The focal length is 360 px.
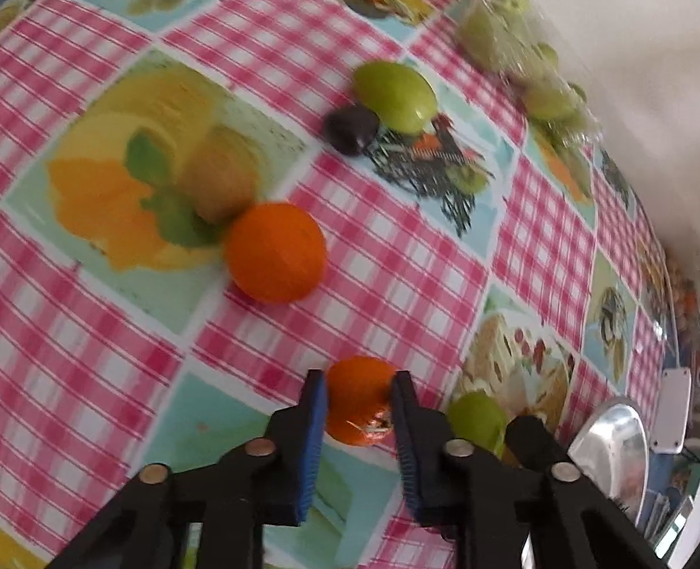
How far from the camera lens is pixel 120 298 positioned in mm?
124

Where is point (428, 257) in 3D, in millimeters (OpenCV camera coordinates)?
(43, -15, 193)

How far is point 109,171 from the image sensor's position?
13.0 centimetres

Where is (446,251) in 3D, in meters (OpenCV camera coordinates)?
(0.056, -0.019, 0.200)

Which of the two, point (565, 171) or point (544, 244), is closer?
point (544, 244)

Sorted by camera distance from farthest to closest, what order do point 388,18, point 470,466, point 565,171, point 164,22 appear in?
point 565,171
point 388,18
point 164,22
point 470,466

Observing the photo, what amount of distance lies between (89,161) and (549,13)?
46.2 centimetres

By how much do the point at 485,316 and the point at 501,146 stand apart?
0.14m

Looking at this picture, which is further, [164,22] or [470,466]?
[164,22]

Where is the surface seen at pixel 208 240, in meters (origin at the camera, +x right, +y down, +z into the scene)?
(-0.062, -0.019, 0.146)

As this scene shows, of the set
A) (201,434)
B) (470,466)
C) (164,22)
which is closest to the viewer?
(470,466)

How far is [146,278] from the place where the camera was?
0.429ft

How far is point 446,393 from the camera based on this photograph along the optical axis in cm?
18.2

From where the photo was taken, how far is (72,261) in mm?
117

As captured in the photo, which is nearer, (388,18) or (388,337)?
(388,337)

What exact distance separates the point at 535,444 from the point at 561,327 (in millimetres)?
142

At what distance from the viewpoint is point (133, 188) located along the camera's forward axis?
13.4 cm

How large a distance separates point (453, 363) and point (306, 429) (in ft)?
0.40

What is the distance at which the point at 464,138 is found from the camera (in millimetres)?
231

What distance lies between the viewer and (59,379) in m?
0.10

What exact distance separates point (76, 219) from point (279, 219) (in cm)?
9.5

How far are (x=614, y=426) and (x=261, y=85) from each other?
382 mm

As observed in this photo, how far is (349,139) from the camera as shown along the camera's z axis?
0.17m
